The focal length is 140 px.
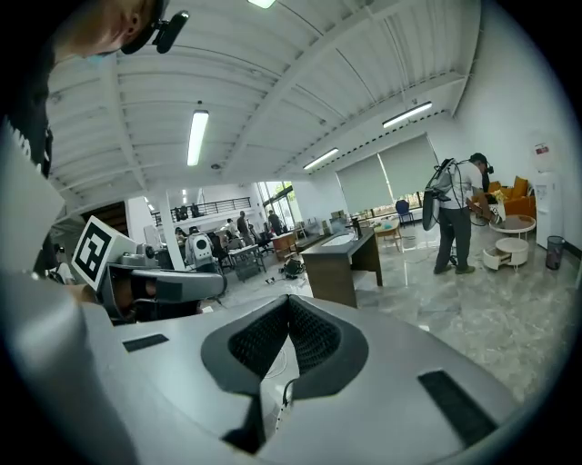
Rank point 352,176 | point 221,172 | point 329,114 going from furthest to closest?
point 352,176 > point 221,172 > point 329,114

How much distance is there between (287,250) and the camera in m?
4.432

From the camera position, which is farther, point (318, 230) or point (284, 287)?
point (318, 230)

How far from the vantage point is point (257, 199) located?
536.3 cm

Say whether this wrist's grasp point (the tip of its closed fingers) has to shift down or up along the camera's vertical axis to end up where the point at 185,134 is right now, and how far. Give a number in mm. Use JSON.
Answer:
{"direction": "up", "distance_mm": 1591}

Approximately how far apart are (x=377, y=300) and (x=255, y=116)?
9.784 ft

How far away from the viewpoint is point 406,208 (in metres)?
3.340

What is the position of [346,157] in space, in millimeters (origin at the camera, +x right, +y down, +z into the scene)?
(2035, -2649, 4428)

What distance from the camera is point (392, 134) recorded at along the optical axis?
3.198 m

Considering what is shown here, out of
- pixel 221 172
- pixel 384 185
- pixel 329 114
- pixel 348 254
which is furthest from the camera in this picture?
pixel 384 185

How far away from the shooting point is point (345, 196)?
201.09 inches

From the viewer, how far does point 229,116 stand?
1.643 m

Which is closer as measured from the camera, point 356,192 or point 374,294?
point 374,294

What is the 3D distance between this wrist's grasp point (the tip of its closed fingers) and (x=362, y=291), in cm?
183.2

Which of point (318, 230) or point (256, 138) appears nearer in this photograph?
point (256, 138)

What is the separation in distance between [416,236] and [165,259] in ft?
18.596

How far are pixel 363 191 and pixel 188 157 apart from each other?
5172 mm

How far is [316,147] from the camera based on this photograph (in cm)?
326.4

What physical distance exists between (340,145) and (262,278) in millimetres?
4342

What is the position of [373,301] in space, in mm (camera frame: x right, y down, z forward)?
(900, 780, 1267)

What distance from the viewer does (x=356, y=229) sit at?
1.195 meters

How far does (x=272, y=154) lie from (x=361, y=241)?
317.3 cm

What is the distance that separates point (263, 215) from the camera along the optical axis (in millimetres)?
5384

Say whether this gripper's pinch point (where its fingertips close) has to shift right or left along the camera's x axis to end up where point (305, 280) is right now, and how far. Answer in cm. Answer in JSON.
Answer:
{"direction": "right", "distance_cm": 27.1}

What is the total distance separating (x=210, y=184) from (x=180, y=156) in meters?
1.198

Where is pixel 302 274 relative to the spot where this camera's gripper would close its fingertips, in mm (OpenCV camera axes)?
(244, 844, 2594)

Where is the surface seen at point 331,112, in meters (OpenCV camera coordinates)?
(0.785, -2.284, 2.100)
